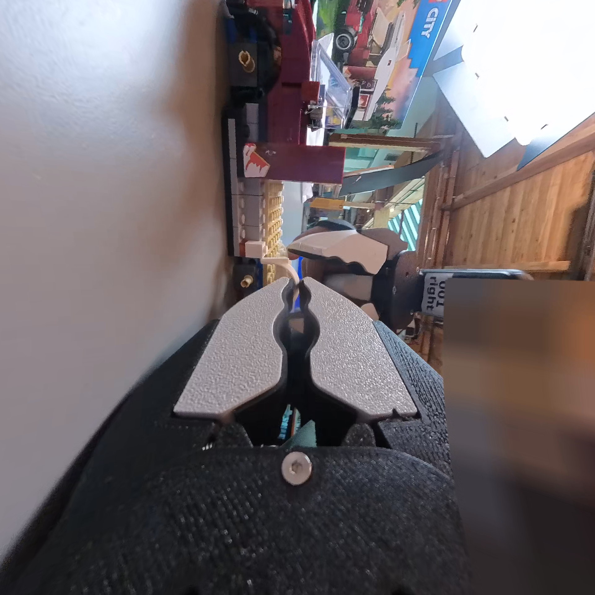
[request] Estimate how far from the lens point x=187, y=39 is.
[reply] 8.3 centimetres.
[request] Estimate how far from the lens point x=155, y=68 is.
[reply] 6.9 centimetres.
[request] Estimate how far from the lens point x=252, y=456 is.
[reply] 5.1 centimetres.
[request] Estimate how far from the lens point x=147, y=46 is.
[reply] 6.6 centimetres.
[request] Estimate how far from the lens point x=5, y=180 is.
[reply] 3.9 centimetres.
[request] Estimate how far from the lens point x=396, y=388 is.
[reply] 7.0 centimetres.
